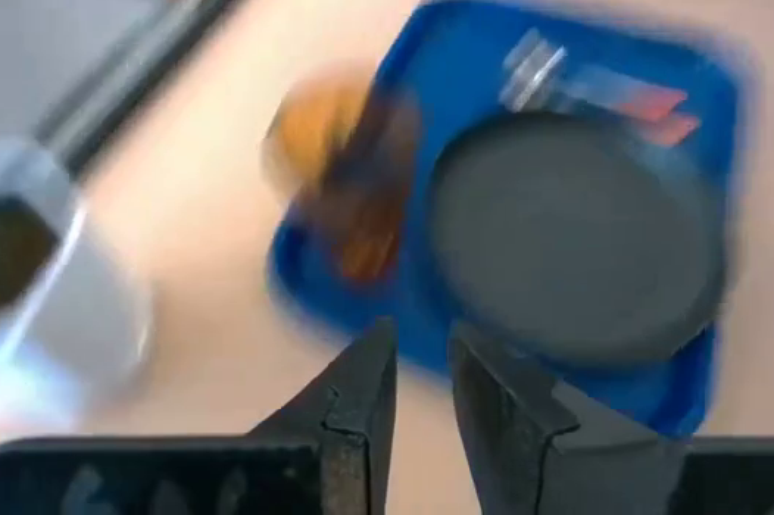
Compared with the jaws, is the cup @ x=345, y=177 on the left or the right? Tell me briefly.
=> Left, judging by the image.
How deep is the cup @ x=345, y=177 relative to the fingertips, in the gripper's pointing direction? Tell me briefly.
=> Approx. 22.9 cm.
